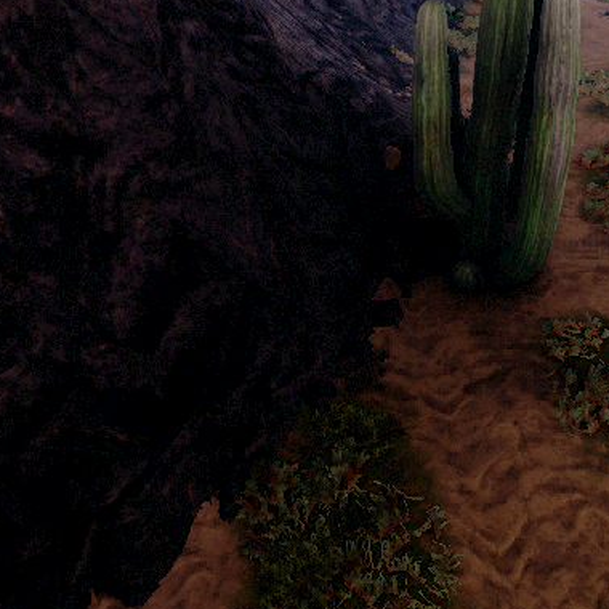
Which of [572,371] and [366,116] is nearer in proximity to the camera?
[572,371]

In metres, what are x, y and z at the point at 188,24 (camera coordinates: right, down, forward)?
(-1.08, -2.66, 4.95)

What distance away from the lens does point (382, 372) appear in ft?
16.1

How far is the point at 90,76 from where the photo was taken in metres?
3.98

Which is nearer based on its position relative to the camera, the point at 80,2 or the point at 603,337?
the point at 80,2

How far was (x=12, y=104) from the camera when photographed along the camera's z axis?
3.68m

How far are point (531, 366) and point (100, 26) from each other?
15.2 feet

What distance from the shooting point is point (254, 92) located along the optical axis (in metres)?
5.46

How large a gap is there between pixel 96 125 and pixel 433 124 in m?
2.78

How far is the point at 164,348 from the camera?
13.8ft

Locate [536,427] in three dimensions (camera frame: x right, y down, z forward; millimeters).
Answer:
(1941, 1018, 4122)

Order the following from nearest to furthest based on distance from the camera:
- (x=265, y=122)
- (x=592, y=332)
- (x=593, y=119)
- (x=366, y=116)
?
1. (x=592, y=332)
2. (x=265, y=122)
3. (x=366, y=116)
4. (x=593, y=119)

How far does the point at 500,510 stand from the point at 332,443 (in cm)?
144

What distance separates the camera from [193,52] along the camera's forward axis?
4833 millimetres

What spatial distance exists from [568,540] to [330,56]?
23.4 ft

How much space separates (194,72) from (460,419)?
390 centimetres

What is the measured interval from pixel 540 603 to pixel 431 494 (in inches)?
38.4

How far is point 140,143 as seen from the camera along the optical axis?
13.7 feet

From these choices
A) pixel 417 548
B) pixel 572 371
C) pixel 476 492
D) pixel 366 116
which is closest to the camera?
pixel 417 548

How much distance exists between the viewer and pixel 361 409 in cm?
442

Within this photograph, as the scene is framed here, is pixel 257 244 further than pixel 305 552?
Yes

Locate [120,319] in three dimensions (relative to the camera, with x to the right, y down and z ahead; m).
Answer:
(-1.38, 0.11, 4.08)

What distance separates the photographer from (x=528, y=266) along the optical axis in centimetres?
505
